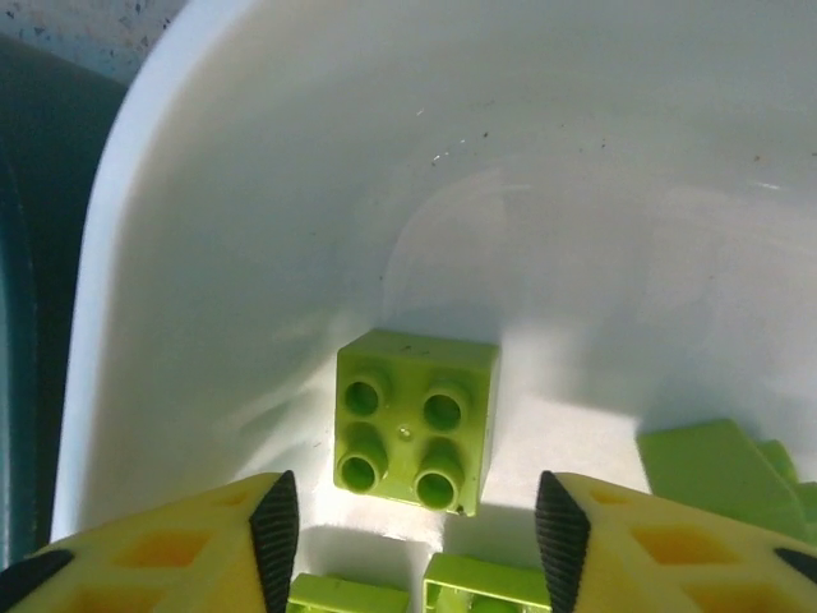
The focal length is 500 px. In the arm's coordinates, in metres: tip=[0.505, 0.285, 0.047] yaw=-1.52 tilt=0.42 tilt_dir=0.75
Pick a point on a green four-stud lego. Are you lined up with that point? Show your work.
Green four-stud lego: pixel (416, 419)
Where the gripper would land: (425, 483)
Gap right in the picture ≈ -0.001 m
Gap up in the picture ≈ 0.012 m
Picture right, in the arm's axes = (cos(yaw), sin(yaw)) = (cos(-1.52), sin(-1.52)) = (0.051, -0.999)
Picture up, in the arm's axes = (-sin(yaw), cos(yaw)) = (0.999, 0.051)
Move = gap right × picture right + gap up × picture up = -0.001 × (0.051, -0.999) + 0.012 × (0.999, 0.051) = (0.012, 0.002) m
Goal = tip + move = (0.505, 0.285) + (0.012, 0.002) = (0.517, 0.287) m
Distance to move = √(0.012² + 0.002²) = 0.012 m
Lined up (within 0.02 m)? 0.012 < 0.02, so yes
